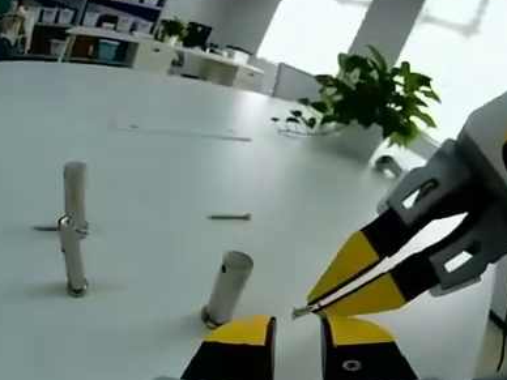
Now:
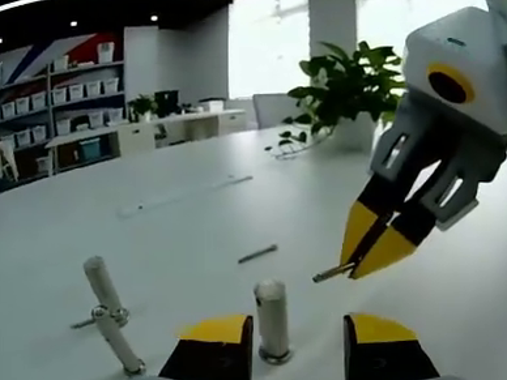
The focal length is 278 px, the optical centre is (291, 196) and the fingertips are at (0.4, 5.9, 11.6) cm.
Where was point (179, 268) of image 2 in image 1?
[152, 202]
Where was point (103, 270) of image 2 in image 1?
[81, 179]
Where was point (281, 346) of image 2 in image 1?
[226, 316]
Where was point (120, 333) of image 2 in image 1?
[79, 248]
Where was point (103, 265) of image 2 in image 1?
[83, 174]
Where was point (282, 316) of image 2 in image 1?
[240, 289]
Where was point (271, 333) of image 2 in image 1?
[222, 301]
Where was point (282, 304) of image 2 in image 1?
[244, 279]
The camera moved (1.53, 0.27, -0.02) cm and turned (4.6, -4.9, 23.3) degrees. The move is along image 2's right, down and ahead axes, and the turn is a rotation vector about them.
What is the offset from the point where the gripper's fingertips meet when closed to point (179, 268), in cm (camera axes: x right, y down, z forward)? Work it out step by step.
Match in image 1: (152, 202)
Lens distortion: too large to triangulate
Depth ~ 28.7 cm
Right of the camera ~ -12.6 cm
Down from the camera ~ 8.1 cm
Offset = (right, down, depth) - fingertips = (-12.6, 8.1, 28.7) - (0.4, 5.9, 11.6) = (-13.0, 2.2, 17.1) cm
If I closed now, would that point be between the fingertips? no
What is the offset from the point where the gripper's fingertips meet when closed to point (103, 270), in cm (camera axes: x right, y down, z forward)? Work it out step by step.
Match in image 1: (81, 179)
Lens distortion: too large to triangulate
Depth ~ 18.3 cm
Right of the camera ~ -15.4 cm
Down from the camera ~ 6.1 cm
Offset = (right, down, depth) - fingertips = (-15.4, 6.1, 18.3) - (0.4, 5.9, 11.6) = (-15.8, 0.2, 6.7) cm
If I closed now, would that point be between the fingertips? no
